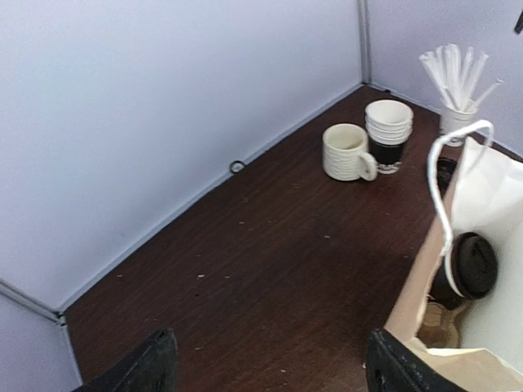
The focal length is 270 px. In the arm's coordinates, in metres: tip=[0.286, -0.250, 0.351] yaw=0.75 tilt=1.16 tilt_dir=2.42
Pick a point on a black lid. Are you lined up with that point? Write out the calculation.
Black lid: at (475, 260)
Where the gripper would land if lowered vertically: (321, 387)
Error right in the picture: about 0.214 m
Error up in the picture: about 0.104 m
Picture right, in the arm's axes = (cos(yaw), sin(yaw)) = (cos(0.75), sin(0.75)) = (0.732, 0.682)
Picture up, in the arm's axes = (-sin(yaw), cos(yaw)) = (-0.682, 0.732)
Move = error right * picture right + error up * picture up = 0.214 * (0.732, 0.682) + 0.104 * (-0.682, 0.732) = (0.086, 0.222) m
Target = tip + move = (0.286, -0.250) + (0.086, 0.222) = (0.372, -0.028) m
Distance to move = sqrt(0.086^2 + 0.222^2) = 0.238 m
Lined up (within 0.02 m)? 0.238 >= 0.02, so no
